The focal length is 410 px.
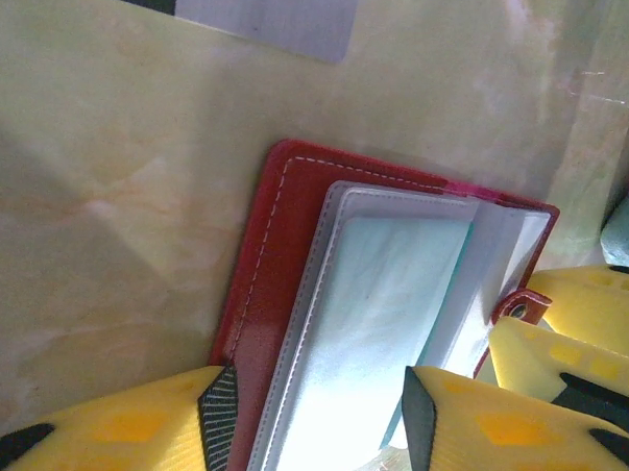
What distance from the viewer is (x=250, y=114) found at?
0.074 meters

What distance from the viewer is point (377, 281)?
0.358 feet

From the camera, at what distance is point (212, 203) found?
76 mm

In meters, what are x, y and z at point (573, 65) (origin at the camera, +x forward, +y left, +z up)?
(0.149, -0.095, 0.063)

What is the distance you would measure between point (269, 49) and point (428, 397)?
0.072 metres

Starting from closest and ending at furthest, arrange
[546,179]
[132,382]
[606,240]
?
[132,382] < [546,179] < [606,240]

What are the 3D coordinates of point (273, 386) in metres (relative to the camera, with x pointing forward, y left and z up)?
(0.105, 0.010, -0.038)

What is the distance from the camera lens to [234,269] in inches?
3.38

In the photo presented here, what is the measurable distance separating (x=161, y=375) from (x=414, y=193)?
0.075m

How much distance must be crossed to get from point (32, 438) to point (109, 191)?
0.038 metres

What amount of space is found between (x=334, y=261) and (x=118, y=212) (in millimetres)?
48

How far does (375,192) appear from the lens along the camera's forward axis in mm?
96

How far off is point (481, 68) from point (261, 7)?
7.3 centimetres

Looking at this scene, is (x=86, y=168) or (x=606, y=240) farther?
(x=606, y=240)

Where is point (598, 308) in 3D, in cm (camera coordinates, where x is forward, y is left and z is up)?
(18.0, -12.5, -3.3)

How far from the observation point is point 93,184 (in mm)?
62

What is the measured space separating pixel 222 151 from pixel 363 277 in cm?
4.9

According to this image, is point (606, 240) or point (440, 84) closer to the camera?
point (440, 84)

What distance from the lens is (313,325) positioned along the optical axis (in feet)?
0.327

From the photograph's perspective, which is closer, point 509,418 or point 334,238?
point 509,418

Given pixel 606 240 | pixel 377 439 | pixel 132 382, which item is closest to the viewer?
pixel 132 382

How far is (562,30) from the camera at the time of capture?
5.28 inches

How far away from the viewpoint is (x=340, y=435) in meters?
0.131
